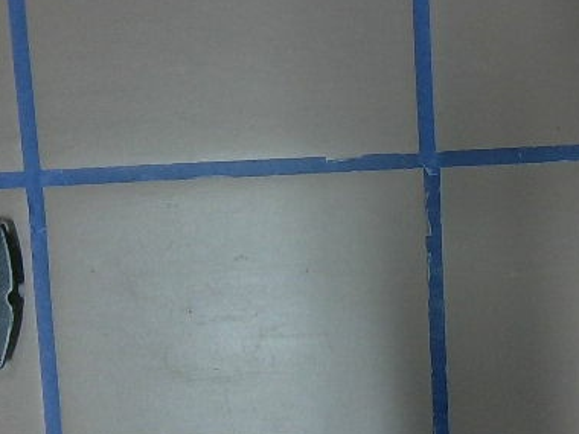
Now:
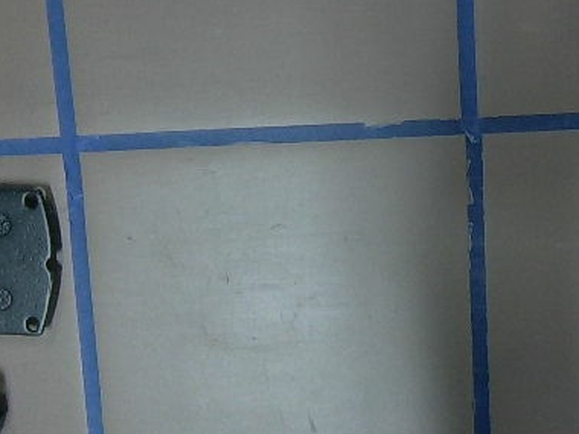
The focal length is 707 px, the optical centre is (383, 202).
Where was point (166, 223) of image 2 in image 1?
[129, 255]
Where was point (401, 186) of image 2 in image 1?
[361, 218]
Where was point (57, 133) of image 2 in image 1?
[20, 167]
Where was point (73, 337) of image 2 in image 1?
[35, 370]
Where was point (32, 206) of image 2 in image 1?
out of view
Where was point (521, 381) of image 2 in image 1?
[480, 408]
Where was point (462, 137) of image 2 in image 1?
[420, 171]
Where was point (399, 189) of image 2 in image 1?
[360, 221]
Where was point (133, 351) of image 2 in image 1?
[95, 383]
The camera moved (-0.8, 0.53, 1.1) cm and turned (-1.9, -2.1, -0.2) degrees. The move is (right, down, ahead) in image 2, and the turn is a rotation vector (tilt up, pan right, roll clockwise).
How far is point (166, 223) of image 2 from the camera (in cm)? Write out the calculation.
Same point in image 1: (129, 255)
Lens distortion: small
Without the rotation = (129, 255) rotated by (1.9, 2.1, 0.2) degrees = (158, 230)
Parallax in x = 158 - 166 = -8 px, too small to triangulate
Estimated depth ≈ 42.8 cm
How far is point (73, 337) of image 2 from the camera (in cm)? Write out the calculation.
Same point in image 1: (35, 370)
Lens distortion: small
Without the rotation = (35, 370) rotated by (1.9, 2.1, 0.2) degrees = (68, 342)
Parallax in x = 68 - 73 = -5 px, too small to triangulate
Estimated depth ≈ 43.7 cm
